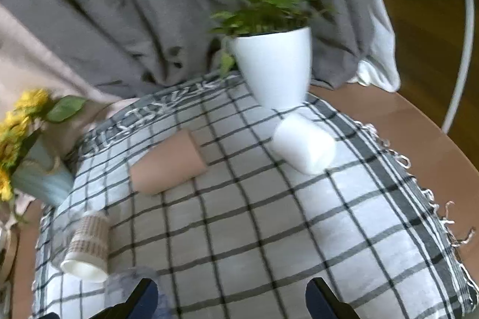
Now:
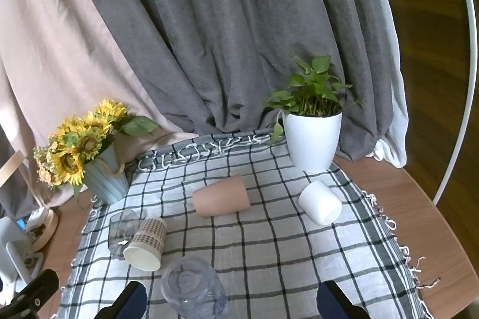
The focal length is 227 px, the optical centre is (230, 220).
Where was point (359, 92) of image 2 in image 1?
[326, 3]
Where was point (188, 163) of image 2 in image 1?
[132, 133]
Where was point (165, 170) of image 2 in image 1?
[108, 149]
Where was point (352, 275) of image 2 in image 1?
[369, 242]
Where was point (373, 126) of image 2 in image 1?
[352, 43]
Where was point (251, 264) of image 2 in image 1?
[222, 250]
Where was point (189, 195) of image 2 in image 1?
[131, 172]
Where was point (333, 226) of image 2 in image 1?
[328, 173]
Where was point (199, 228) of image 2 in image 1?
[148, 211]
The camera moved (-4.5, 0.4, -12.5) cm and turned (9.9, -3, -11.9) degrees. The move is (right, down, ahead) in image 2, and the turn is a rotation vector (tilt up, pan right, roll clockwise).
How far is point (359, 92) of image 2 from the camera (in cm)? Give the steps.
In image 1: (326, 3)
Lens distortion: too large to triangulate
Depth by eye ≈ 40.0 cm
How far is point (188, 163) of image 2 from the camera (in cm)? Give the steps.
In image 1: (132, 133)
Lens distortion: too large to triangulate
Depth by eye ≈ 64.2 cm
